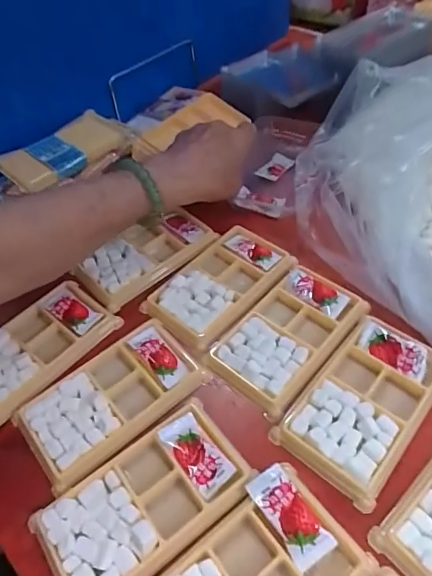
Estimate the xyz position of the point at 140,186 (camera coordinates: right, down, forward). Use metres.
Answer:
(-0.065, -0.088, 0.380)

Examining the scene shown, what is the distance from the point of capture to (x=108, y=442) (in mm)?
319

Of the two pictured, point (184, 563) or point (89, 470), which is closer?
point (184, 563)

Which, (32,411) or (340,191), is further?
(340,191)

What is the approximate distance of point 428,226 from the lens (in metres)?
0.438

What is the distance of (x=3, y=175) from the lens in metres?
0.475

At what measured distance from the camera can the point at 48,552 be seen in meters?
0.275

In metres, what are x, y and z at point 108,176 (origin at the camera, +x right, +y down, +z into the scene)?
(-0.093, -0.096, 0.381)

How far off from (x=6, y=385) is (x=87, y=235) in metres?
0.137

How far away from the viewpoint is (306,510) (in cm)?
27.8

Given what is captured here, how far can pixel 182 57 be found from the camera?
0.647 m

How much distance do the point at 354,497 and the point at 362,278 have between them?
7.44 inches

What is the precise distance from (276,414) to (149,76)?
543 mm

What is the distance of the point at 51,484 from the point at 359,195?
1.200ft

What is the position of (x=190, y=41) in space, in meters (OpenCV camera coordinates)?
(-0.035, -0.332, 0.593)

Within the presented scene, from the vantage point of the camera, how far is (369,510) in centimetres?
28.4

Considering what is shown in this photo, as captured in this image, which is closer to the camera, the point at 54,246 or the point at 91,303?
the point at 54,246

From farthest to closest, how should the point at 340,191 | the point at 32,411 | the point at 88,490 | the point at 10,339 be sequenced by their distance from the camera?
1. the point at 340,191
2. the point at 10,339
3. the point at 32,411
4. the point at 88,490

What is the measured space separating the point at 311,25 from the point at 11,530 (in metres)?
0.929

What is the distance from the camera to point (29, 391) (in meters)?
0.350

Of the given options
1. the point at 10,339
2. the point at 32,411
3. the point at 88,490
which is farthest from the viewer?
the point at 10,339

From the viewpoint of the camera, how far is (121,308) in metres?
0.409
